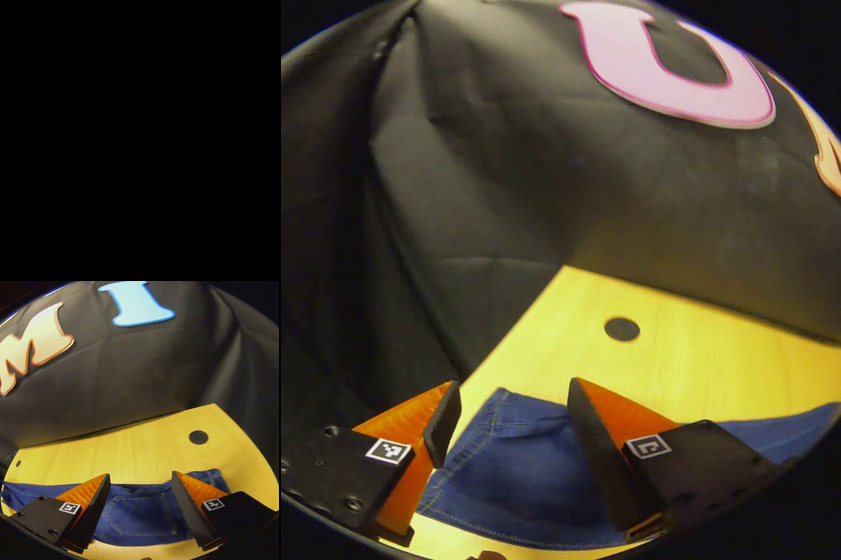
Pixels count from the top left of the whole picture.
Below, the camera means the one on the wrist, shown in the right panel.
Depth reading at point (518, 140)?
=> ~45 centimetres
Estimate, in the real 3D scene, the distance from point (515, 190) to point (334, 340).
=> ~59 centimetres
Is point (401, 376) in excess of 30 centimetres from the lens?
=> yes
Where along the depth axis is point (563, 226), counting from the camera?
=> ~56 centimetres
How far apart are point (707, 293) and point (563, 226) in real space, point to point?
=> ~38 centimetres
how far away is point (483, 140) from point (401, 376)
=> ~77 centimetres
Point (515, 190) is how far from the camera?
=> ~54 centimetres
